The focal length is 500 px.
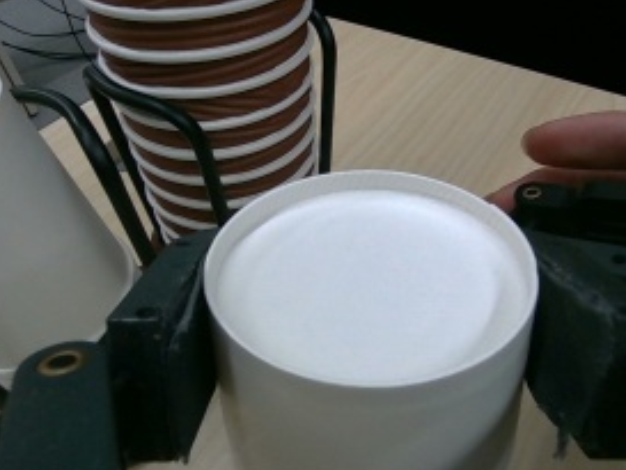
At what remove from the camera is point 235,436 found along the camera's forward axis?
8.8 cm

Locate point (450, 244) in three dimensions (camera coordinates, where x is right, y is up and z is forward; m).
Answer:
(0.025, -0.002, 0.090)

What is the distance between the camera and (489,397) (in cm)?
7.4

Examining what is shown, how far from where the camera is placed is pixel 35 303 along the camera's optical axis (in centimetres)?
17.1

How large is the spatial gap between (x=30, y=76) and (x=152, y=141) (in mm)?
1820

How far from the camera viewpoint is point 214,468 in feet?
0.71

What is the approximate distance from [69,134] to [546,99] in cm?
37.0

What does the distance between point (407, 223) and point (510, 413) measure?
0.04 m

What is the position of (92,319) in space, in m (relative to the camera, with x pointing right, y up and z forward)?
(-0.083, -0.032, 0.191)

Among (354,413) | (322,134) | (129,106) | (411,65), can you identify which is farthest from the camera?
(411,65)

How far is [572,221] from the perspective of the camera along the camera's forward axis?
0.14 meters

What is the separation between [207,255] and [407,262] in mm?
35

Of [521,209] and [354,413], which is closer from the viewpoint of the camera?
[354,413]

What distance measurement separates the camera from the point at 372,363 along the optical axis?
0.240 feet

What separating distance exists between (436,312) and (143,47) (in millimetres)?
141

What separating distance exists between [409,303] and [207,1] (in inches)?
4.94

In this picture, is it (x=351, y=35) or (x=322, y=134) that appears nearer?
(x=322, y=134)

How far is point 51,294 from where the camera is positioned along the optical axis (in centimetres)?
17.3

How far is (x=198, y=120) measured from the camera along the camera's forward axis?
18.7 cm

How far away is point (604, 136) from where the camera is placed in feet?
0.48

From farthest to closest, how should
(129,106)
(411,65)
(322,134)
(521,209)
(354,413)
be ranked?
(411,65)
(322,134)
(129,106)
(521,209)
(354,413)

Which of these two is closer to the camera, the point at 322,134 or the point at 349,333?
the point at 349,333

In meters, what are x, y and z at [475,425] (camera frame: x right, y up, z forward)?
(0.025, -0.029, 0.074)
